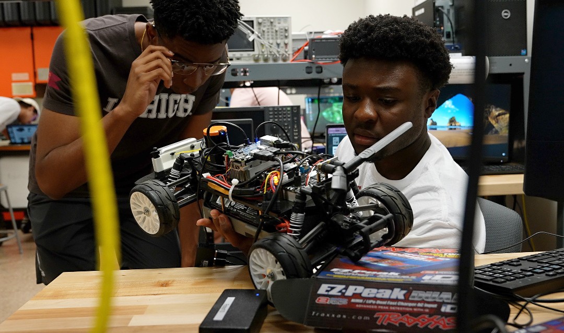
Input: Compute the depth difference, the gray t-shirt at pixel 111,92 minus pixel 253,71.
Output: -2.0 feet
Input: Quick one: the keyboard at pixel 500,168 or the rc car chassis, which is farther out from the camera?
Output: the keyboard
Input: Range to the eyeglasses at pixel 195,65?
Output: 5.4 feet
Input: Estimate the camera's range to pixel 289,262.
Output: 3.8 feet
